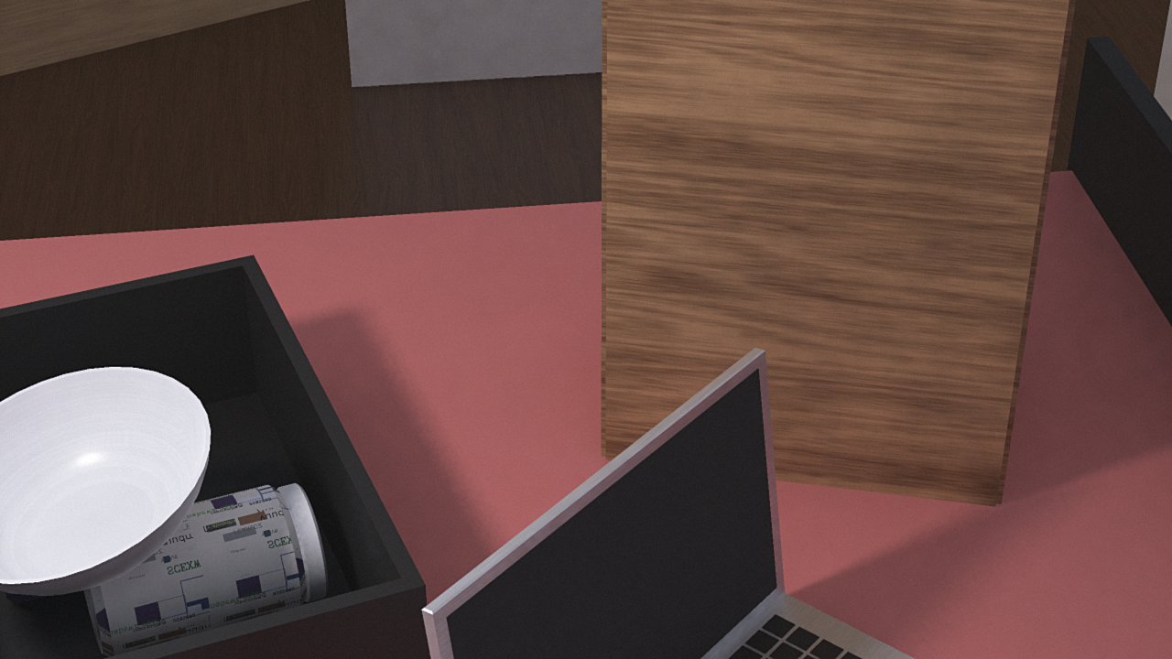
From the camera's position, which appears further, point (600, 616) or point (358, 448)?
point (358, 448)

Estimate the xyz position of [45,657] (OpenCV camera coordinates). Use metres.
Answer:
(-0.355, 0.216, 1.331)

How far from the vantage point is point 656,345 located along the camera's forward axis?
1439 mm

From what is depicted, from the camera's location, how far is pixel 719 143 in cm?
133.7

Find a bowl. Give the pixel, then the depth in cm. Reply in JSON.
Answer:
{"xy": [94, 476], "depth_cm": 133.2}

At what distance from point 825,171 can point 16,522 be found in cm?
57.4

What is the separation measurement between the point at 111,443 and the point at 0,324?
6.93 inches

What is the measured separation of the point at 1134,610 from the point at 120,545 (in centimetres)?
67.4

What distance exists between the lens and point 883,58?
128.0 centimetres

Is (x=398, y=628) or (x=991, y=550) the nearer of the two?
(x=398, y=628)

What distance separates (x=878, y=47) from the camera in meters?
1.28

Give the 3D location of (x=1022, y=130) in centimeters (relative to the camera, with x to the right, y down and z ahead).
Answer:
(27.8, -12.7, 128.9)

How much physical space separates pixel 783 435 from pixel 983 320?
0.575ft

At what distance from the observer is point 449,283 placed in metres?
1.70

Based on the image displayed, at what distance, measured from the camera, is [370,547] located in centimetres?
128.8

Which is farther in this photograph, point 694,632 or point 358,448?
point 358,448

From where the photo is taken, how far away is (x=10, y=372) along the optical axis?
4.848ft

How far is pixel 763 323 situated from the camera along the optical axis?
1.41 m
